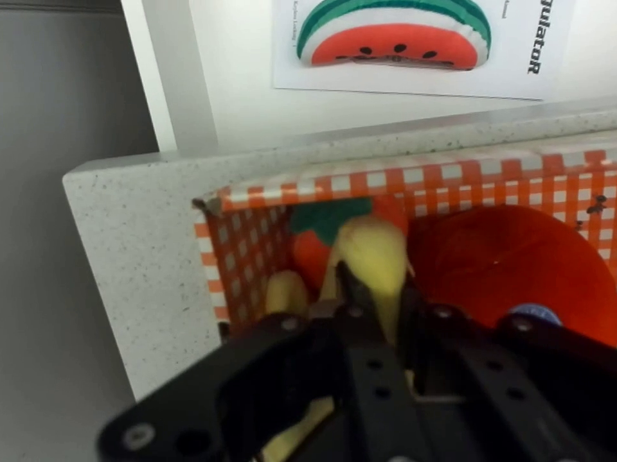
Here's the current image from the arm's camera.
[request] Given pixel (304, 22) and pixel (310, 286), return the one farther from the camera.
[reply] pixel (304, 22)
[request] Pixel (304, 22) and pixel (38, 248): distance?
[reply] approximately 26 cm
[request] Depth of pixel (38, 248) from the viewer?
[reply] approximately 34 cm
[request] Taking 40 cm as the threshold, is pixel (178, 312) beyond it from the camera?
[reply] no
